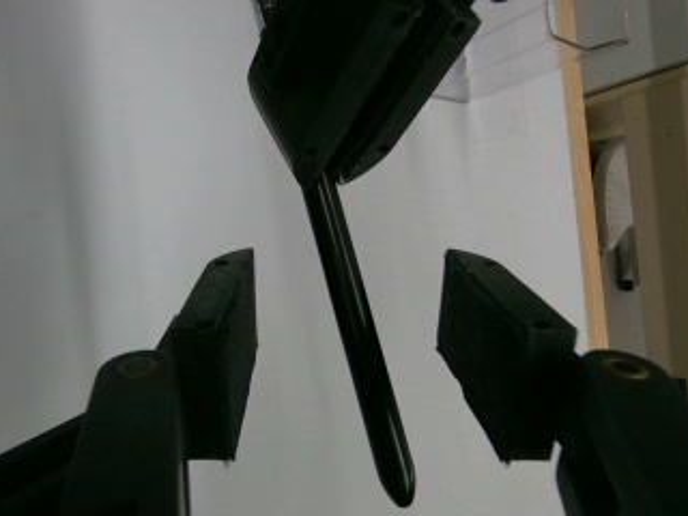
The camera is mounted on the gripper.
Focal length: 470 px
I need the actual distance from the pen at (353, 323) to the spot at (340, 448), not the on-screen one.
about 6.8 inches
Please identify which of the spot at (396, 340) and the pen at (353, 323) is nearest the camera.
the pen at (353, 323)
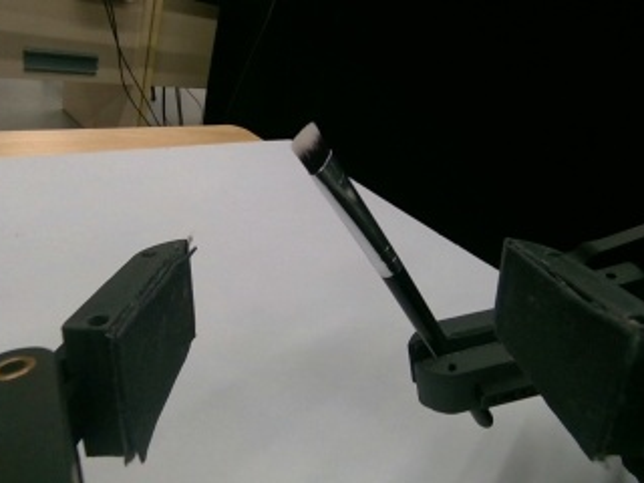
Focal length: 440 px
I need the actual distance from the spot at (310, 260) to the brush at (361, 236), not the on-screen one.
about 10.0 inches
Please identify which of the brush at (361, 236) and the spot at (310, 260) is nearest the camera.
the brush at (361, 236)
